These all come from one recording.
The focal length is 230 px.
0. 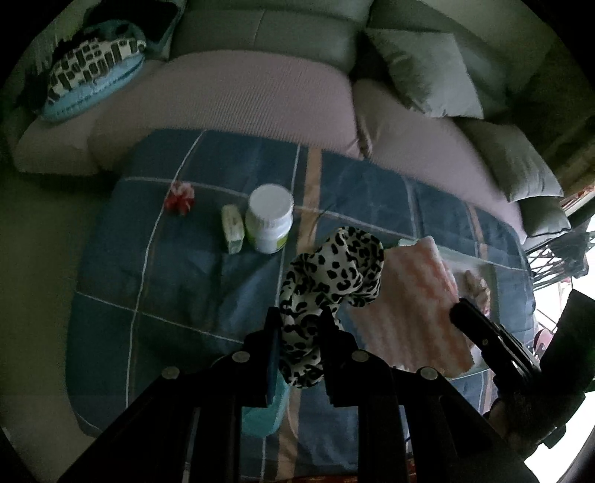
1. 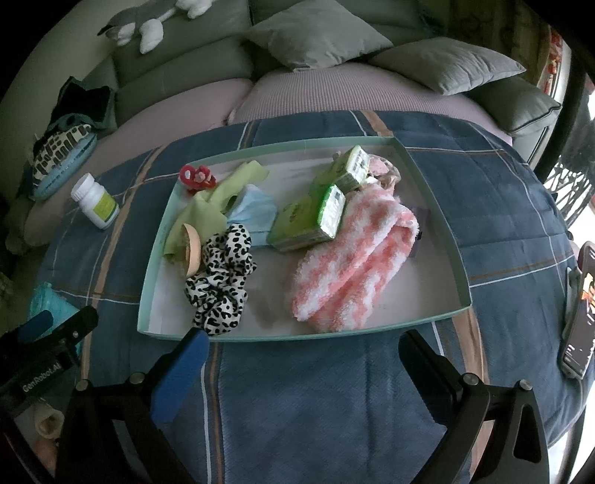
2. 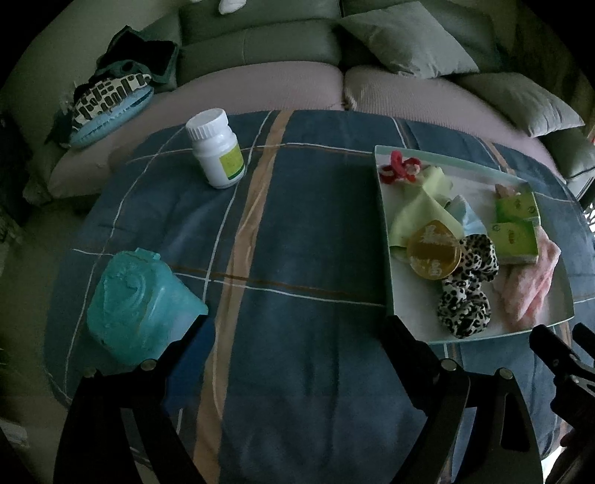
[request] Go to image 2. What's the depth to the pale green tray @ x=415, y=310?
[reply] 0.176 m
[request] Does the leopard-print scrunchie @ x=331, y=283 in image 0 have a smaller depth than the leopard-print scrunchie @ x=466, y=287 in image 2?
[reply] Yes
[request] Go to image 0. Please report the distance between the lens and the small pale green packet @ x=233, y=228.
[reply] 0.260 m
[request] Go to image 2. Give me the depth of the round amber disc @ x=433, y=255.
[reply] 0.168 m
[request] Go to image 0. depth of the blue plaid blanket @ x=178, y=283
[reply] 0.275 m
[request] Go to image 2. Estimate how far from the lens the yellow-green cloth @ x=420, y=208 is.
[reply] 0.191 m
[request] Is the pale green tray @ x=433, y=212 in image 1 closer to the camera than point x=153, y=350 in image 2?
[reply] No
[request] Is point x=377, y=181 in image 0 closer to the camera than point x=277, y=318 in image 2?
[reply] No
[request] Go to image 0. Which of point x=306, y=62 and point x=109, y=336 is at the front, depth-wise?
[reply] Point x=109, y=336
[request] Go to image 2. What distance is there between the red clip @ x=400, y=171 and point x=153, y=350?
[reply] 0.275 m
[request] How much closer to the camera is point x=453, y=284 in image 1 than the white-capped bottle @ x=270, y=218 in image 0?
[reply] 0.069 m
